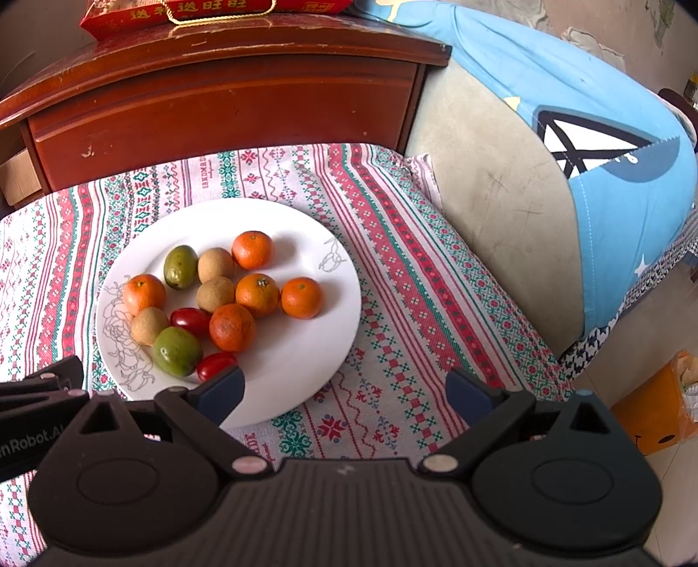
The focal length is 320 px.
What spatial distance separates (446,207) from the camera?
38.4 cm

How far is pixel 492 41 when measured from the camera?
22.9cm

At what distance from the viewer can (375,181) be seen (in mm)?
353

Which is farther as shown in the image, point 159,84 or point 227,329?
point 159,84

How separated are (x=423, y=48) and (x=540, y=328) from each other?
1.088 feet

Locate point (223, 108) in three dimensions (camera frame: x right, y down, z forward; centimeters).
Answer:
(-12.0, -18.5, 26.8)

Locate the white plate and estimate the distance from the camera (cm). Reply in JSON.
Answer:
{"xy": [297, 362], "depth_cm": 20.9}

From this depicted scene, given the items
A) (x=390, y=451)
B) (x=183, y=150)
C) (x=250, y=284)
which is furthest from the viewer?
(x=183, y=150)

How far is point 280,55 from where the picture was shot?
244mm

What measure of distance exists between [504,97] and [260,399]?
1.109ft

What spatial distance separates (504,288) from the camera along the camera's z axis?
12.83 inches

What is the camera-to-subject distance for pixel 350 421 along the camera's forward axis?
198mm

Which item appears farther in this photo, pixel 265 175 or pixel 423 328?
pixel 265 175

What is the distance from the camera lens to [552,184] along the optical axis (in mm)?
237

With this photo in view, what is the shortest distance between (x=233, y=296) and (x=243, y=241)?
0.046 meters

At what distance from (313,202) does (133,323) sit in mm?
206

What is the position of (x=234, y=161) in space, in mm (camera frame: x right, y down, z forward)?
(-117, -142, 312)

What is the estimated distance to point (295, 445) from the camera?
0.183m
